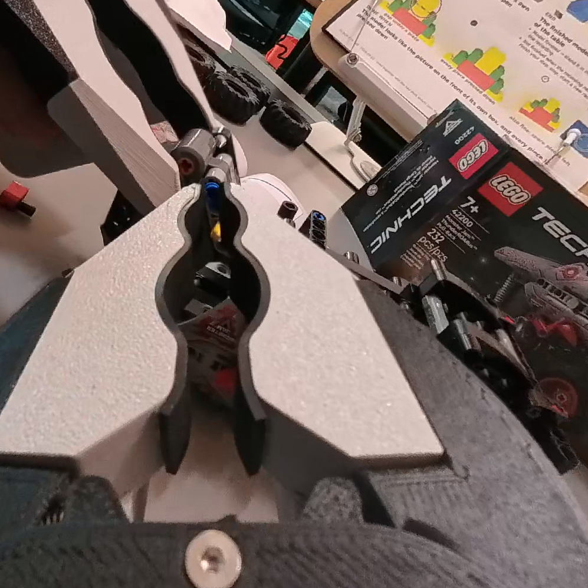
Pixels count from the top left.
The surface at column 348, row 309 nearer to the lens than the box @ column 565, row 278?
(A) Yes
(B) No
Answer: (A)
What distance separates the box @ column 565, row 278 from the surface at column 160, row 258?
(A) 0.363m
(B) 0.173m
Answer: (A)
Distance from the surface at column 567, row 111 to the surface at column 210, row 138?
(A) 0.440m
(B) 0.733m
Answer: (A)
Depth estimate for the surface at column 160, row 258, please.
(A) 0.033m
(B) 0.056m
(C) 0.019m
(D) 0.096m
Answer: (D)
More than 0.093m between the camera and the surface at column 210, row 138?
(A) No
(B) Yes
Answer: (B)
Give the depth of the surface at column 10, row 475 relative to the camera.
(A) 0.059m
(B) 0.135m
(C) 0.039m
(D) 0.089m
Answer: (A)
